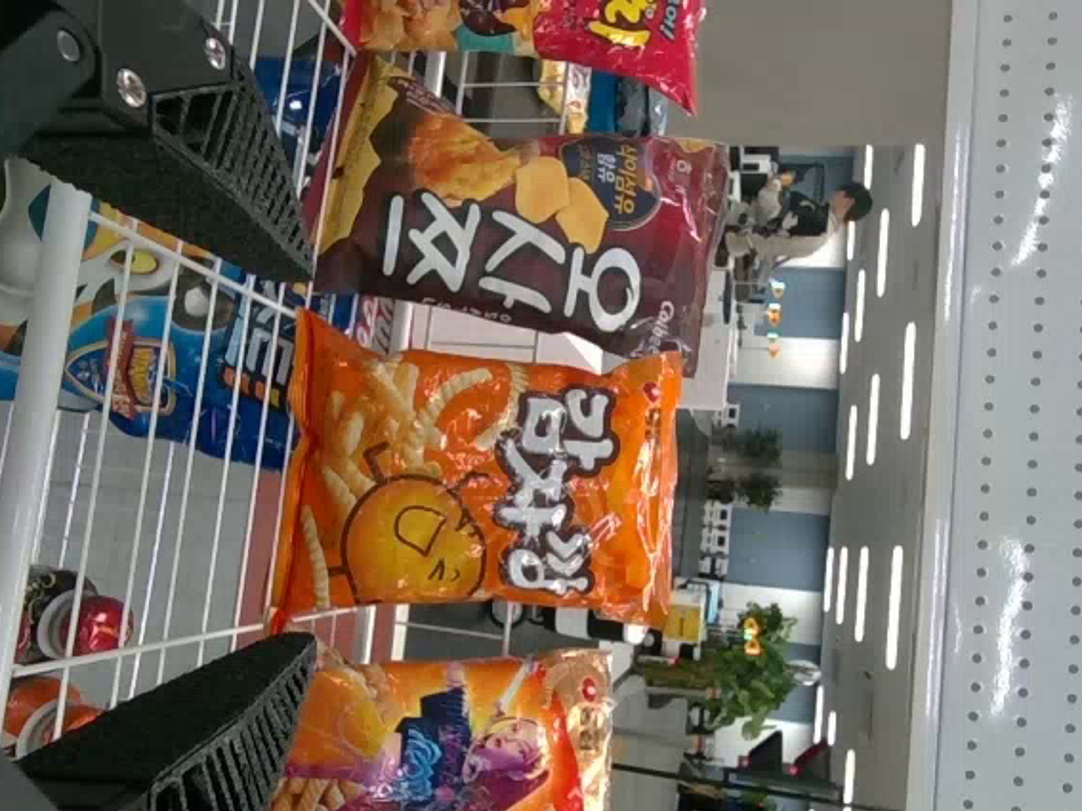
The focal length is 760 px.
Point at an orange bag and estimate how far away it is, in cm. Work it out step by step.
Pixel: (453, 478)
Opposite edges: (291, 471), (671, 501)
Size in the image = √((671 − 291)² + (501 − 471)²) = 381 px
True size ≈ 22.2 cm
Distance from the camera = focal length × true size / size in the image = 760 × 22.2 / 381 = 44.3 cm
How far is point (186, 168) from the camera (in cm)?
11.6
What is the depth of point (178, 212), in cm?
13.1
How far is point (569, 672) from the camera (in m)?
0.459
